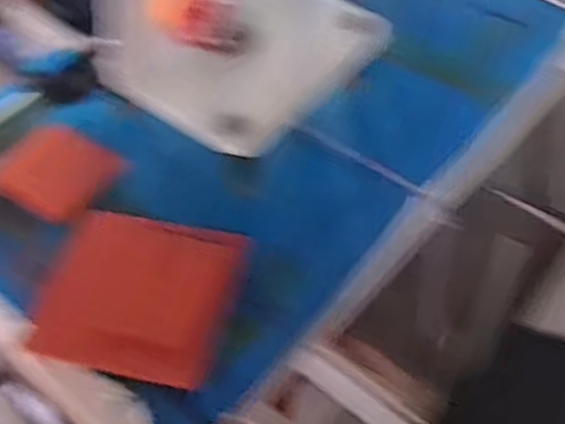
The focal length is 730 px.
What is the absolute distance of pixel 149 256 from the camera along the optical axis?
536 mm

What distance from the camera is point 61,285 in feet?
1.773

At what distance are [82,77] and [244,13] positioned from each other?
20.7cm

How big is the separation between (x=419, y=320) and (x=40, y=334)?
338mm

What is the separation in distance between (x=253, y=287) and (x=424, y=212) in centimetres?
15.4

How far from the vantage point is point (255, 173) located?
61.0 centimetres

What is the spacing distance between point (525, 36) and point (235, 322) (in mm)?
402

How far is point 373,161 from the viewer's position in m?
0.602

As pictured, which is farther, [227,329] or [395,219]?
[395,219]

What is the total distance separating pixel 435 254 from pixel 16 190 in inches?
15.40

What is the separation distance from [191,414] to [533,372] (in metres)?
0.317

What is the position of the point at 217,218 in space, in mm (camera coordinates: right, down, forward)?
(-55, 5, 618)

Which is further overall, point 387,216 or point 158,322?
point 387,216

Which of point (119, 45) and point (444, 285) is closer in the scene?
point (119, 45)

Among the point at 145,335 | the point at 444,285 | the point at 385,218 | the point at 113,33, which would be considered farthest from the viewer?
the point at 444,285

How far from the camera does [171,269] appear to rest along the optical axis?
0.529 meters

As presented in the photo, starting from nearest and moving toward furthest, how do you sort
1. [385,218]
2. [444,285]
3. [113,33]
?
[113,33], [385,218], [444,285]

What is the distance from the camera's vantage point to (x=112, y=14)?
0.417 m

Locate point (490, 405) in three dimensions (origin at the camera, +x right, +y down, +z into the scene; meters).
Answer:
(0.183, 0.171, 0.641)

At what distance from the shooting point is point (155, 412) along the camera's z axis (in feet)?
1.607

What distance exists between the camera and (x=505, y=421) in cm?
63.4

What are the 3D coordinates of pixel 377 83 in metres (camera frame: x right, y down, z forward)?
(0.088, -0.119, 0.679)

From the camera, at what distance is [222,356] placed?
20.19 inches
